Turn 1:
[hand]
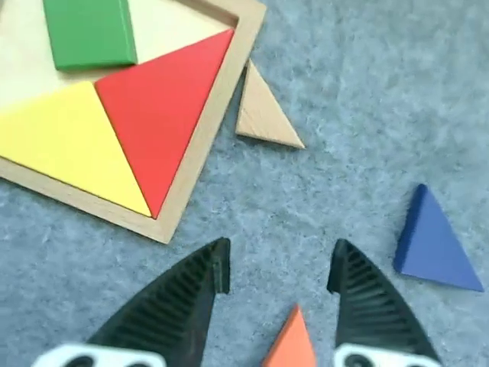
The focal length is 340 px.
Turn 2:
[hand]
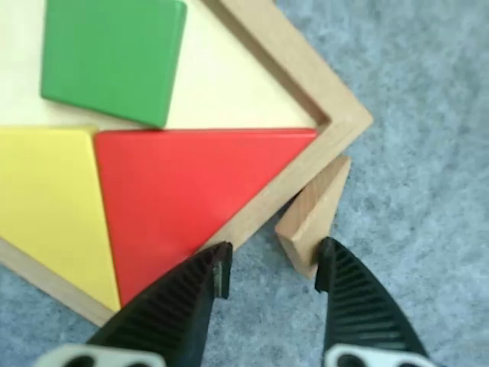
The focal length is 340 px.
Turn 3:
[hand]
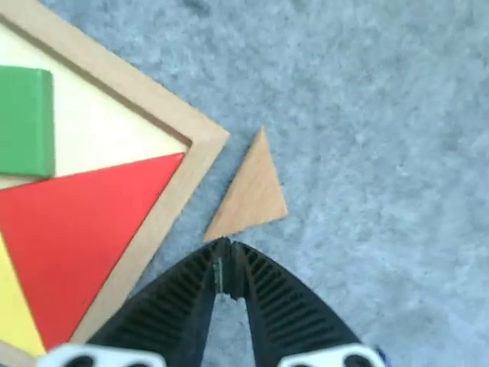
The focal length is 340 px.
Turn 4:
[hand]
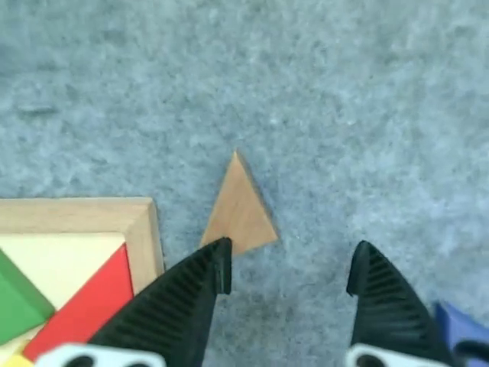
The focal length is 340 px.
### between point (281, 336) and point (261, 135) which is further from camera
point (281, 336)

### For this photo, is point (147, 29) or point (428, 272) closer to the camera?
point (147, 29)

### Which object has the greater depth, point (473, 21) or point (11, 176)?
point (11, 176)

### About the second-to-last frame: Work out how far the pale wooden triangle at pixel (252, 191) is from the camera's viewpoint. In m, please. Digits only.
0.134

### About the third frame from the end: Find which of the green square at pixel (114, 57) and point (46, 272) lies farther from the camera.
point (46, 272)

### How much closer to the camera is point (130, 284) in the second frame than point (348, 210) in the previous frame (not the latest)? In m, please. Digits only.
0.021

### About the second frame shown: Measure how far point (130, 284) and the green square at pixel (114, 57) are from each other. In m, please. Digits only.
0.074

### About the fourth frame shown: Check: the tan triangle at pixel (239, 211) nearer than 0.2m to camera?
yep

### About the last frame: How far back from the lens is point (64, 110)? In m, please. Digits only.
0.115

